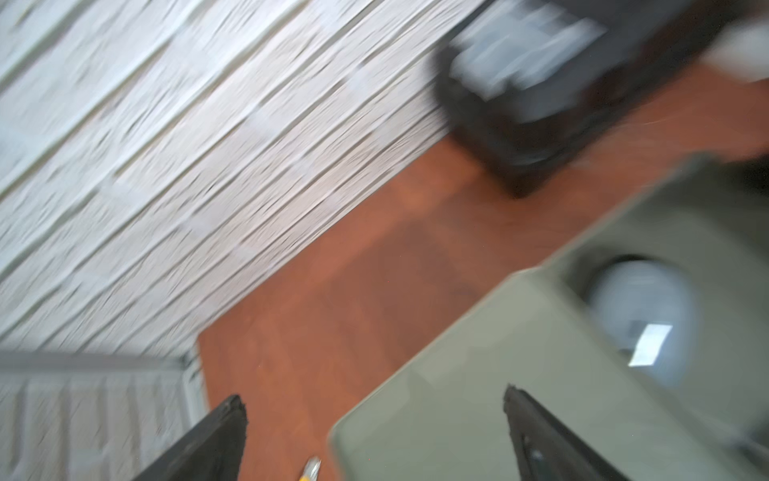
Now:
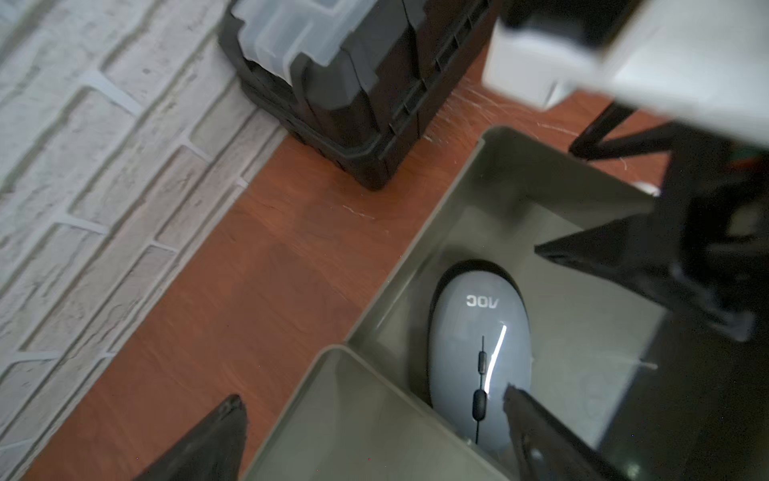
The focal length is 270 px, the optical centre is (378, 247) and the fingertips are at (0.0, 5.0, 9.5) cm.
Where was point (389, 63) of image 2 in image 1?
[588, 91]
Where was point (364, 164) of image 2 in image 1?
[521, 173]
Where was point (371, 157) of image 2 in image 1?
[532, 168]
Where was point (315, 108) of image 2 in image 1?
[506, 119]
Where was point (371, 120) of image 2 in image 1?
[548, 136]
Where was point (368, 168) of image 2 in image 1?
[524, 177]
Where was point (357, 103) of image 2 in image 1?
[545, 120]
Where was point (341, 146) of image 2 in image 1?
[509, 153]
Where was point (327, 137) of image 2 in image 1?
[501, 144]
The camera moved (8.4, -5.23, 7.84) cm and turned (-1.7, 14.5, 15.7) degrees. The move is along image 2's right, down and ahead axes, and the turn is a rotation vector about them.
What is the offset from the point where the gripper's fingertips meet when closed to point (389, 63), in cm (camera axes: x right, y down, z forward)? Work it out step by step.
Match in image 1: (588, 91)
Lens distortion: small
Corrected for the turn = (588, 91) rotated by (1.7, -14.5, -15.7) degrees = (455, 63)
Disparity in x = 455 - 389 = 66 px
Pixels from centre = 455 - 378 = 77 px
Depth = (focal length · move right - pixels from centre · move ahead) / disparity = (270 · 8.4 - 77 · 7.84) / 66 = (2268 - 603.68) / 66 = 1664.32 / 66 = 25.2 cm
Right of the camera ≈ 1.0 cm
Down from the camera ≈ -16.1 cm
Offset = (right, down, depth) - fingertips = (1.0, -16.1, 25.2) - (0.0, 5.0, 9.5) = (1.0, -21.1, 15.7) cm
If I closed now, would that point be between the fingertips? no
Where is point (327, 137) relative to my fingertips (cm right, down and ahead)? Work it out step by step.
Match in image 1: (501, 144)
Lens distortion: small
Corrected for the turn = (501, 144) rotated by (1.7, -14.5, -15.7) degrees = (397, 123)
Disparity in x = 397 - 327 = 70 px
Pixels from centre = 397 - 378 = 19 px
Depth = (focal length · move right - pixels from centre · move ahead) / disparity = (270 · 8.4 - 19 · 7.84) / 70 = (2268 - 148.96) / 70 = 2119.04 / 70 = 30.3 cm
Right of the camera ≈ -5.7 cm
Down from the camera ≈ -11.6 cm
Offset = (right, down, depth) - fingertips = (-5.7, -11.6, 30.3) - (0.0, 5.0, 9.5) = (-5.7, -16.6, 20.8) cm
If I closed now, would that point be between the fingertips? no
